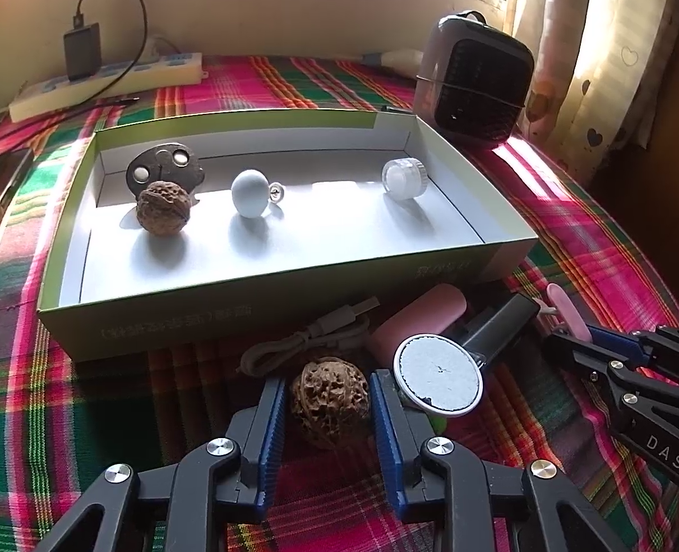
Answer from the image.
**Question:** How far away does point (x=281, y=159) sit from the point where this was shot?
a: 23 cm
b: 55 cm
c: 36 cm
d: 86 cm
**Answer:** a: 23 cm

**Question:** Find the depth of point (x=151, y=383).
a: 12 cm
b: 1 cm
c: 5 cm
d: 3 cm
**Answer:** a: 12 cm

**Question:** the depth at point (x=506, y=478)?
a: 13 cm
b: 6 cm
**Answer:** b: 6 cm

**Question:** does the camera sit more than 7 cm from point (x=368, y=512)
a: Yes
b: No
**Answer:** a: Yes

